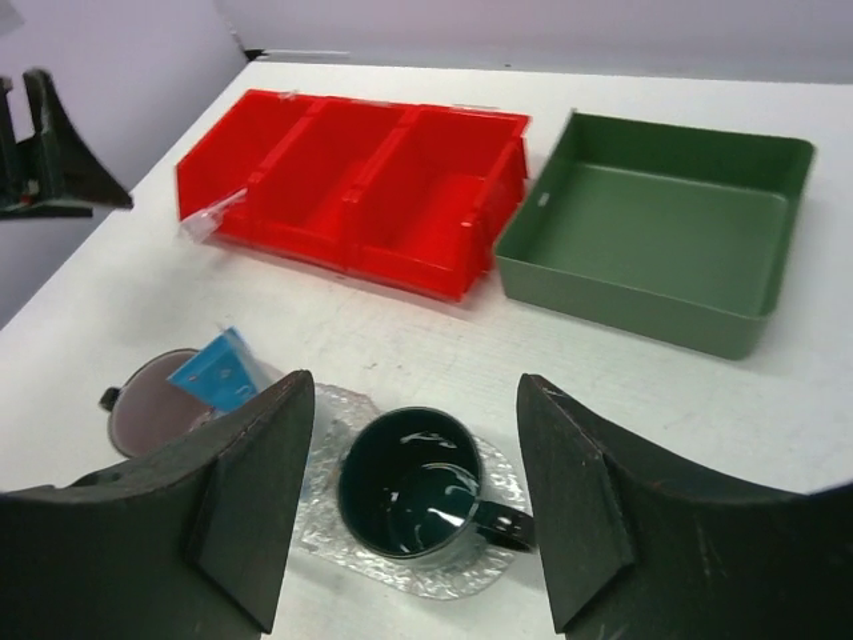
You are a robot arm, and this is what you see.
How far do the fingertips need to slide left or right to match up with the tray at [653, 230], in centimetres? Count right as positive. +20.8
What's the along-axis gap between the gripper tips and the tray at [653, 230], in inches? 11.0
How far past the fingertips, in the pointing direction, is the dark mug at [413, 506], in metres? 0.057
